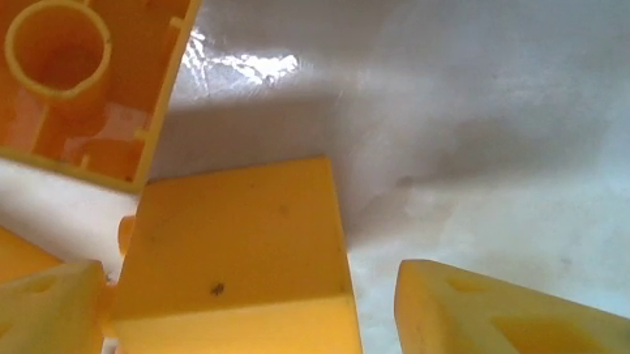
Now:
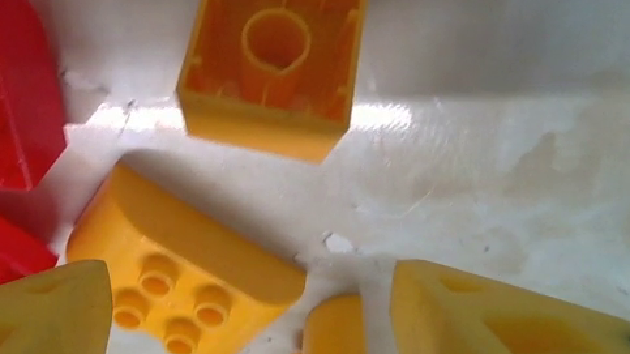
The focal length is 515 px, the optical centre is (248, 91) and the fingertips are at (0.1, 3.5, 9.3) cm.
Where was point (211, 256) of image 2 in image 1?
out of view
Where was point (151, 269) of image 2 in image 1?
out of view
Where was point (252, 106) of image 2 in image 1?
[9, 149]
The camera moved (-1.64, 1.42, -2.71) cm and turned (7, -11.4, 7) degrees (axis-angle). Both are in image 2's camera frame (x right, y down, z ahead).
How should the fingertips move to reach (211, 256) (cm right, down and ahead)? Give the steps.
Match in image 1: out of view, so can't triangulate
Depth ≈ 13.2 cm
Right of the camera = (x - centre x) × depth / focal length = (211 - 248) × 13.2 / 515 = -0.9 cm
Down from the camera = (y - centre y) × depth / focal length = (256 - 91) × 13.2 / 515 = 4.2 cm
From the fingertips = (right, down, depth) - fingertips = (-0.9, 4.2, 13.2) - (0.1, 3.5, 9.3) = (-1.0, 0.7, 3.9) cm
Between the fingers? no
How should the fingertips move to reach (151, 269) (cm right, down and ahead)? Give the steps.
Match in image 1: out of view, so can't triangulate
Depth ≈ 12.6 cm
Right of the camera = (x - centre x) × depth / focal length = (151 - 248) × 12.6 / 515 = -2.4 cm
Down from the camera = (y - centre y) × depth / focal length = (269 - 91) × 12.6 / 515 = 4.4 cm
From the fingertips = (right, down, depth) - fingertips = (-2.4, 4.4, 12.6) - (0.1, 3.5, 9.3) = (-2.5, 0.9, 3.3) cm
Between the fingers? no
